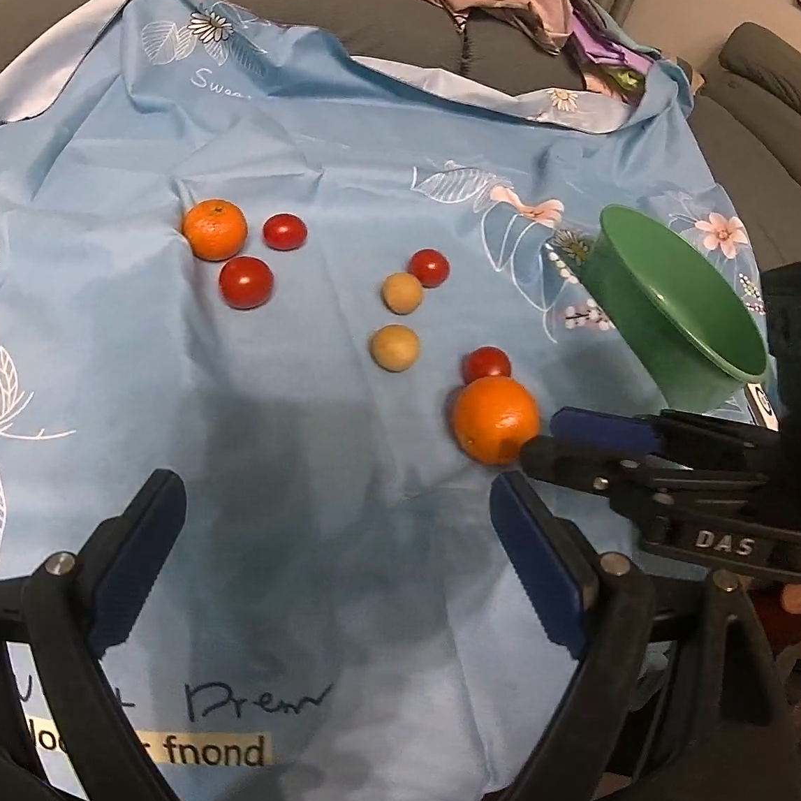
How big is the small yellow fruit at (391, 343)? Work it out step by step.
Real span ≈ 2.7 cm
Opposite edges: (378, 330), (412, 365)
Span in the image = √((412 − 378)² + (365 − 330)²) = 49 px
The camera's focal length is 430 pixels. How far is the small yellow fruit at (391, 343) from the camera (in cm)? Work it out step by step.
Depth = focal length × real span / span in the image = 430 × 2.7 / 49 = 23.7 cm
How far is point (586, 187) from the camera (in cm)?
53.1
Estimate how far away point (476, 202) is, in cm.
35.4
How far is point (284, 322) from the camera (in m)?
0.245
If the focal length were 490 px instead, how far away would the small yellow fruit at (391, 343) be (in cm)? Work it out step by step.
Depth = focal length × real span / span in the image = 490 × 2.7 / 49 = 27.0 cm
